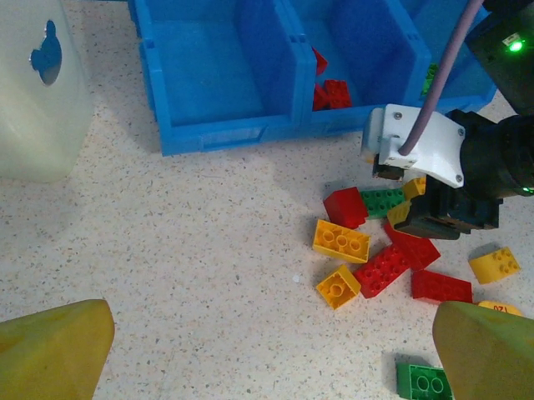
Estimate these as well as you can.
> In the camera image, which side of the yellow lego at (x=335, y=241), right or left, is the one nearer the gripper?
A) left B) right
A
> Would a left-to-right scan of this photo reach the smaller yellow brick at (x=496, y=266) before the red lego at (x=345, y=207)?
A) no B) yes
A
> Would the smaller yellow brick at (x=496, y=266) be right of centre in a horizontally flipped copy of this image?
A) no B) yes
A
